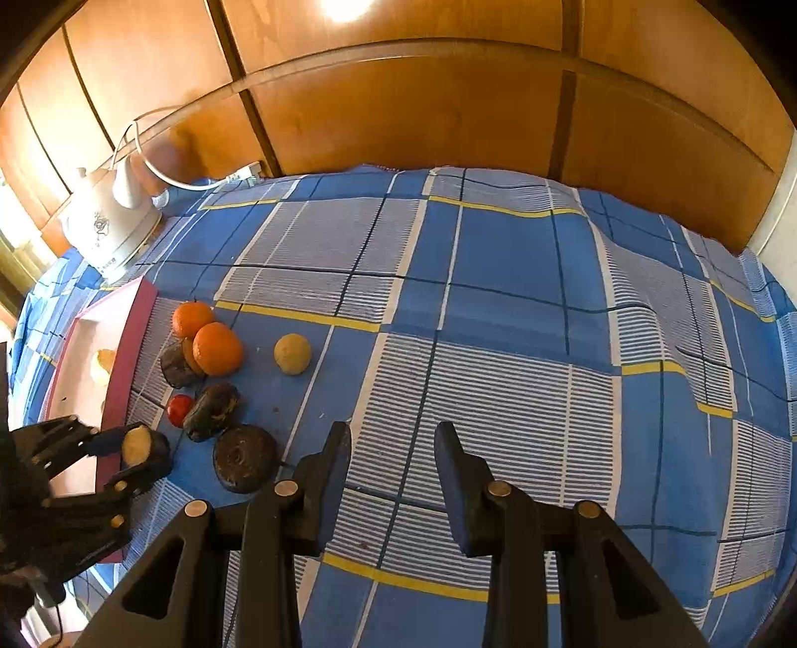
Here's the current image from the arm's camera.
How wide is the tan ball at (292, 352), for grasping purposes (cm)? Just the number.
2.7

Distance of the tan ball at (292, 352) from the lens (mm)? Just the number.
200

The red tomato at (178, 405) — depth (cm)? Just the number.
18.5

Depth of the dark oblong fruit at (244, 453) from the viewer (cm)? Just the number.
16.2

